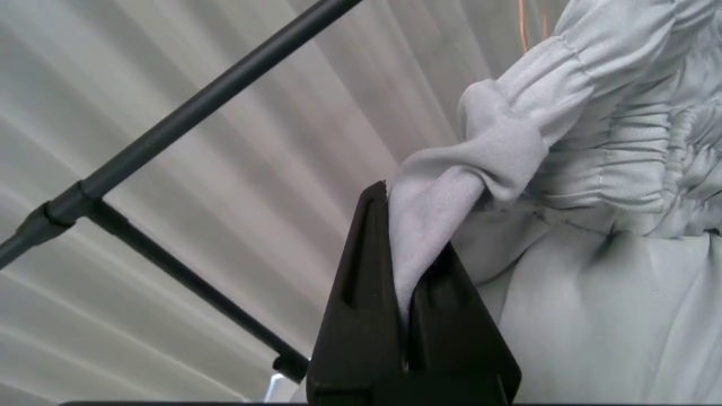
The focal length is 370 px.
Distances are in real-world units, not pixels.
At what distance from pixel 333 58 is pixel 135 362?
3.816 feet

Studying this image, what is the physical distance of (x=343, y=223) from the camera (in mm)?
1191

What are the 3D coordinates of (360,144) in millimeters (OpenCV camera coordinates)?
(11, -178, 1091)

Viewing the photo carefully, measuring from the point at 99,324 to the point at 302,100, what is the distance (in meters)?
0.923

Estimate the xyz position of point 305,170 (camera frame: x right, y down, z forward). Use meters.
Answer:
(-0.153, -0.099, 1.079)

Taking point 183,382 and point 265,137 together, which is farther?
point 183,382

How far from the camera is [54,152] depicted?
87.4cm

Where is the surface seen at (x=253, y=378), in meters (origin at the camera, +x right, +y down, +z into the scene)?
(-0.404, 0.682, 1.406)

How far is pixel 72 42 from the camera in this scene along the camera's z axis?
2.551 ft

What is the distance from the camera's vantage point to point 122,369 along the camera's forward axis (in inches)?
46.85

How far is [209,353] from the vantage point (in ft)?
4.236

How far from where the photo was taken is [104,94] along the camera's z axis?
84.2 cm

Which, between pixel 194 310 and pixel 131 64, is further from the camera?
pixel 194 310

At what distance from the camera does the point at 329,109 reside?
3.333 ft

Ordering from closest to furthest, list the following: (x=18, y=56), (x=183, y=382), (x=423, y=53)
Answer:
1. (x=18, y=56)
2. (x=423, y=53)
3. (x=183, y=382)

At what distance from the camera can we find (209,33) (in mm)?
833

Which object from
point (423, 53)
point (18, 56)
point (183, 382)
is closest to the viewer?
point (18, 56)

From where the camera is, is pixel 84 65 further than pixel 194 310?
No

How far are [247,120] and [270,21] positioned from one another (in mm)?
250

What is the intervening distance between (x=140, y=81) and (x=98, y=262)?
1.791ft

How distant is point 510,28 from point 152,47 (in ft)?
3.097

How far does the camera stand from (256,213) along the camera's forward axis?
1.100 m

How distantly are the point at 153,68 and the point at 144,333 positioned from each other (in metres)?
0.838
